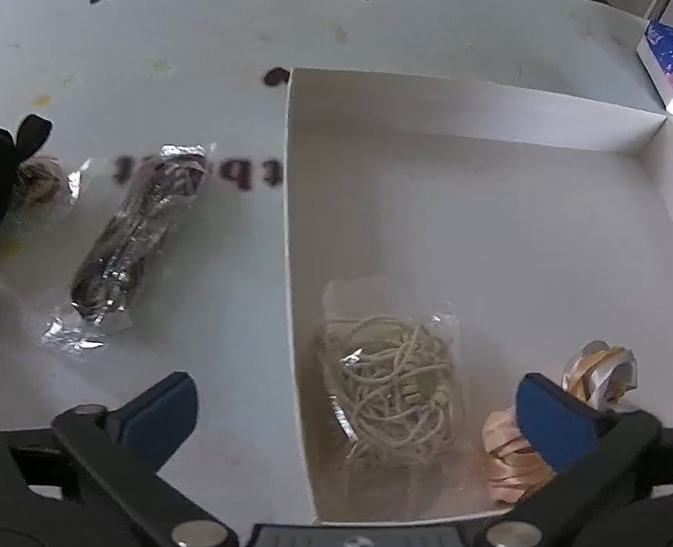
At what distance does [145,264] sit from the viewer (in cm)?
27.9

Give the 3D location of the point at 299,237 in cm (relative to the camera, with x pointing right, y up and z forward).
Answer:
(-2.2, 2.1, 31.7)

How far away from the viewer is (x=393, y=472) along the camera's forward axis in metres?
0.224

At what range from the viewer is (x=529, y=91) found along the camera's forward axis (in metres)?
0.357

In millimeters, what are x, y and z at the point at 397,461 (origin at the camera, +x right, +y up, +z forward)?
(26, -83, 225)

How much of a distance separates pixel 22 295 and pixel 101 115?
154mm

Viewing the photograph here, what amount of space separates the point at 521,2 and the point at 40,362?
23.75 inches

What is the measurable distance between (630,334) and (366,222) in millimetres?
191

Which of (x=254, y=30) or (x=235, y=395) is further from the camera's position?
(x=254, y=30)

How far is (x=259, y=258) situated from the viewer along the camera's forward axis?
309 millimetres

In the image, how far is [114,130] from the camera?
1.142 ft

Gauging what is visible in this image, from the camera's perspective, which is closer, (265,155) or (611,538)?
(611,538)

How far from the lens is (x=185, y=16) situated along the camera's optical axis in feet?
1.429

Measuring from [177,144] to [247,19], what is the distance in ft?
0.566

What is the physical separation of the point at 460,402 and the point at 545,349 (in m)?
0.082

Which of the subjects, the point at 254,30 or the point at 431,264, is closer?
the point at 431,264

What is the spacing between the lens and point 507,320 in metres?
0.305

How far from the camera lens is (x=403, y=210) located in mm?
339

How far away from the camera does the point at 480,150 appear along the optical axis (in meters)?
0.382

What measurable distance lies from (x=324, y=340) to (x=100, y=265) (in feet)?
0.427

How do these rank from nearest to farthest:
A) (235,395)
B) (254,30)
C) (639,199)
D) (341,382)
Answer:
(341,382), (235,395), (639,199), (254,30)

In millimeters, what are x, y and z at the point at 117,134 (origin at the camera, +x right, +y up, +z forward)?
(-156, 97, 347)

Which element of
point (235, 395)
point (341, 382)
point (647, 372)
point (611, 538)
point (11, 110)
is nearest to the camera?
point (611, 538)
